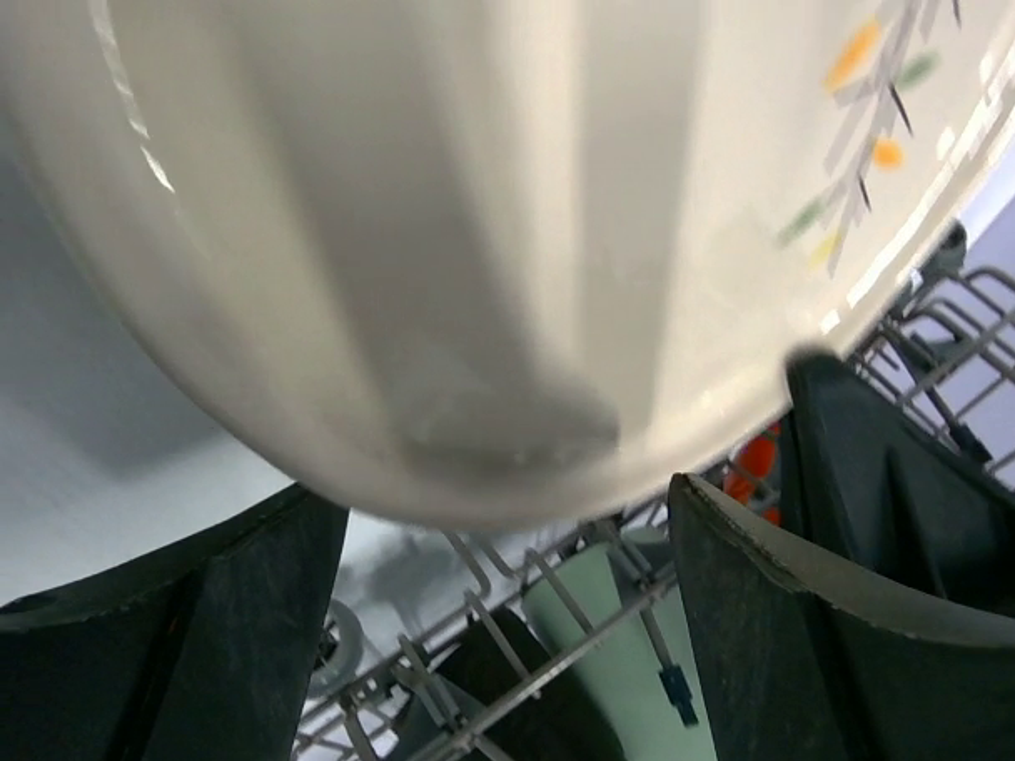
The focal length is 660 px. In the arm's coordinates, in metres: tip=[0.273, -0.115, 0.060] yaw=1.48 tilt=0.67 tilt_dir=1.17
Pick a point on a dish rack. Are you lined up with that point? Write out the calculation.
Dish rack: pixel (970, 354)
Spot straight below the gripper: (391, 331)
Gap right in the picture ~ 0.247 m
Gap up in the picture ~ -0.128 m
Picture right, in the arm's axes = (cos(yaw), sin(yaw)) = (cos(1.48), sin(1.48)) = (0.091, 0.996)
Picture up, in the arm's axes = (-sin(yaw), cos(yaw)) = (-0.996, 0.091)
Move = gap right * picture right + gap up * picture up = 0.247 * (0.091, 0.996) + (-0.128) * (-0.996, 0.091) = (0.150, 0.234) m
Goal = tip + move = (0.273, -0.115) + (0.150, 0.234) = (0.423, 0.119) m
Distance to move = sqrt(0.150**2 + 0.234**2) = 0.278 m
Lined up (within 0.02 m)? 0.278 >= 0.02, so no
